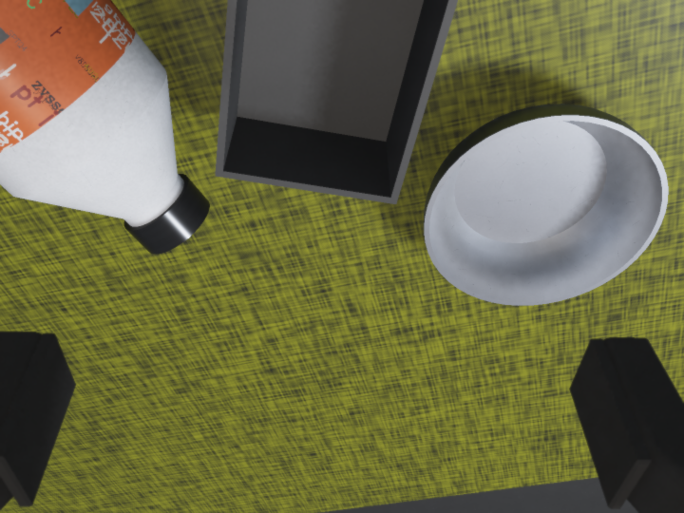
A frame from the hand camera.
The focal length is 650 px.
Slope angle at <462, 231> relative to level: 40 deg
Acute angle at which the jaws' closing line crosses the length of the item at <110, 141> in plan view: 59 deg
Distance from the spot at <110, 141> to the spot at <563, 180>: 17.9 centimeters
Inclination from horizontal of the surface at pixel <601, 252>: 67 deg
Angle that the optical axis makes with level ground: 49 deg
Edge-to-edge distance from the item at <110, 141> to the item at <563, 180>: 8.3 centimeters
